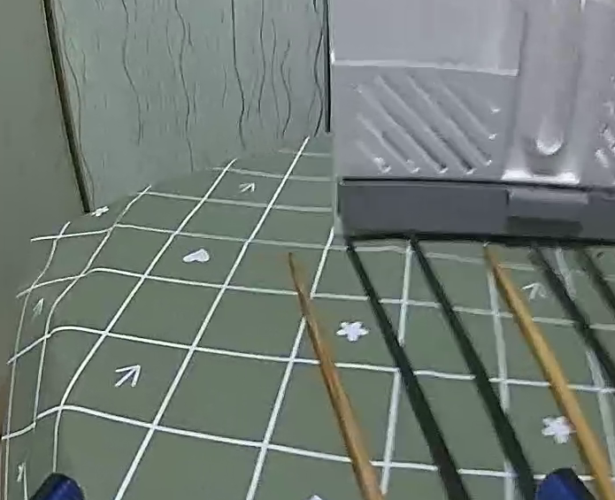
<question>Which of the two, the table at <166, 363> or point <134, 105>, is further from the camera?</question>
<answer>Point <134, 105>.</answer>
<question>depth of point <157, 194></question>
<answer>About 39.2 centimetres.</answer>
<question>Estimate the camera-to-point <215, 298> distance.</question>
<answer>About 28.6 centimetres.</answer>
